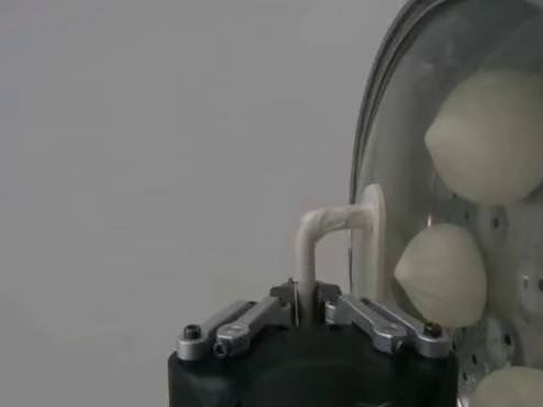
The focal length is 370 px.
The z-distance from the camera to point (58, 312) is 48.0 centimetres.
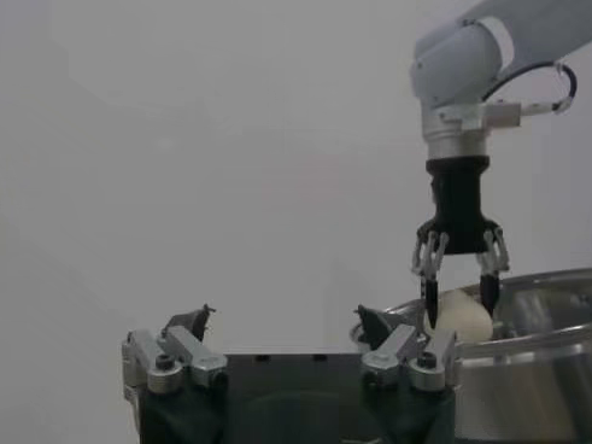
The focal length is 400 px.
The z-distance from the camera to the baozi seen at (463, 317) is 44.0 centimetres.
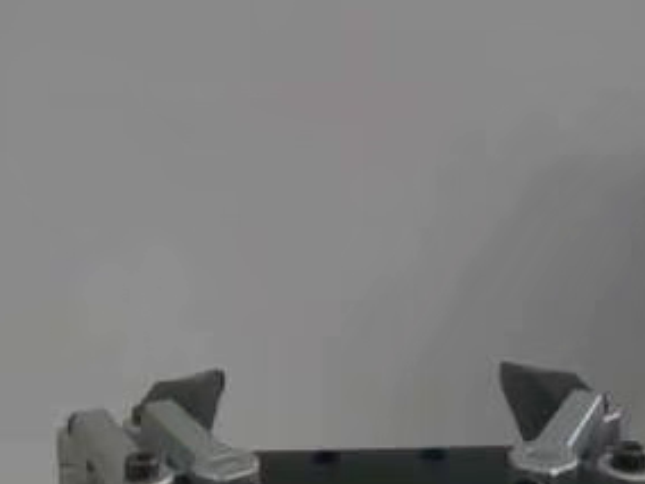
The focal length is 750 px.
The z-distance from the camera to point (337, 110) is 60.1 centimetres.
